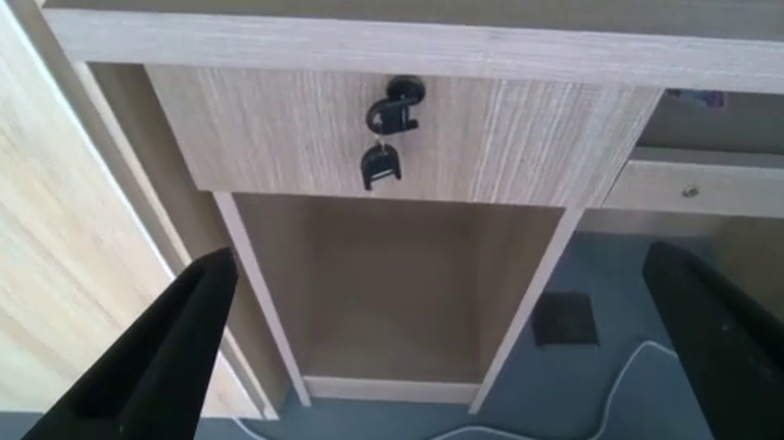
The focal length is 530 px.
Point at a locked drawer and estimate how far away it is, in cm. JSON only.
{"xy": [519, 141], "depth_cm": 31.3}
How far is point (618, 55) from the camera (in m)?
0.246
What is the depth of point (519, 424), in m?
0.851
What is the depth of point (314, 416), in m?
0.846
